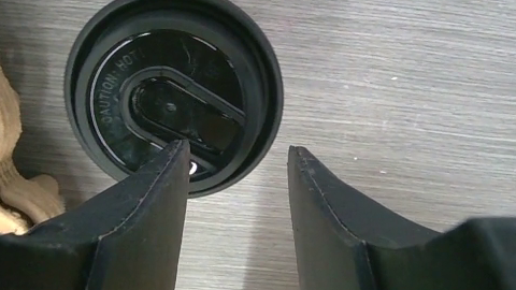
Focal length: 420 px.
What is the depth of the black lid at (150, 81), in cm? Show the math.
Actual span ≈ 8.4 cm
Edges: (68, 64), (280, 110)
Span in the image = √((280 − 68)² + (110 − 64)²) = 217 px
Distance = focal length × actual span ÷ span in the image = 420 × 8.4 ÷ 217 = 16.3 cm
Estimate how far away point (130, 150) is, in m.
0.165
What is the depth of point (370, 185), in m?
0.284
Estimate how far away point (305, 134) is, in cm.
27.3
